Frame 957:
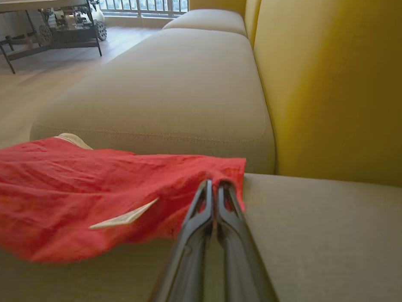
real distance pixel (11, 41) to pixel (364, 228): 3237 millimeters
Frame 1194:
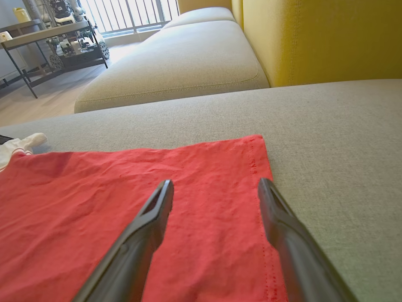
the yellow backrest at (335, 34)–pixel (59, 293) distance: 574 millimeters
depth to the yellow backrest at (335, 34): 430 millimeters
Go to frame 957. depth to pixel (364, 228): 211 millimeters
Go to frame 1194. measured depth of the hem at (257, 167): 183 millimeters
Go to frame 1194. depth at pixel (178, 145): 241 millimeters
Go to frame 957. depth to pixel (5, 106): 1271 millimeters
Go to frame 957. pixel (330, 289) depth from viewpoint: 160 millimeters
